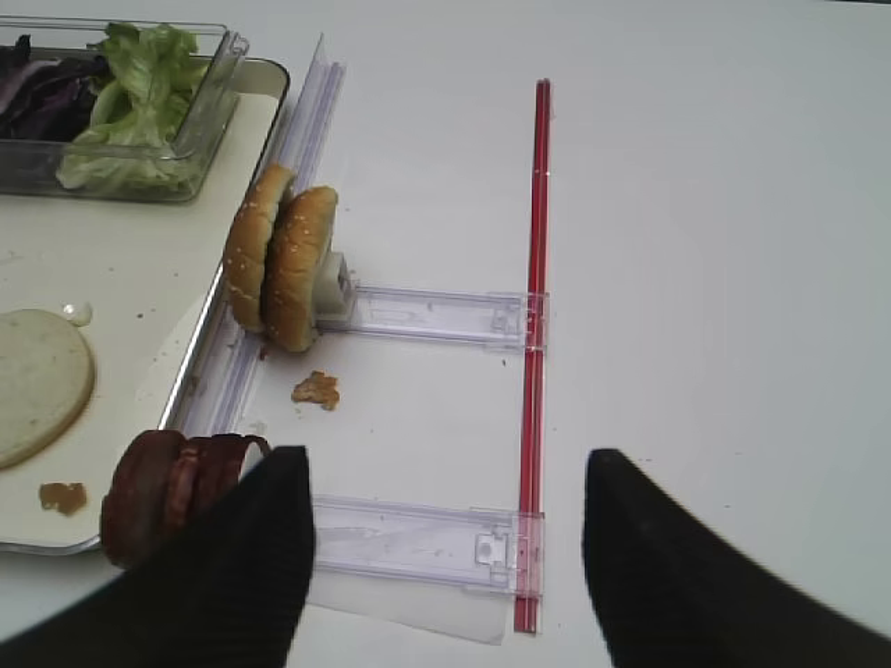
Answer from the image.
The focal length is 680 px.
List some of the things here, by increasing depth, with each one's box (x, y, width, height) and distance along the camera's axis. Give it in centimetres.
1. dark brown bun: [100, 430, 170, 138], 28.1 cm
2. red rod: [514, 79, 37, 554], 31.0 cm
3. brown crumb: [39, 483, 49, 33], 33.8 cm
4. round flat bread: [0, 309, 95, 159], 36.9 cm
5. brown crumb: [291, 372, 49, 39], 37.7 cm
6. white tray: [0, 60, 290, 494], 42.3 cm
7. clear plastic container: [0, 17, 248, 185], 43.4 cm
8. green lettuce: [57, 24, 149, 167], 45.7 cm
9. purple lettuce: [0, 36, 109, 106], 47.5 cm

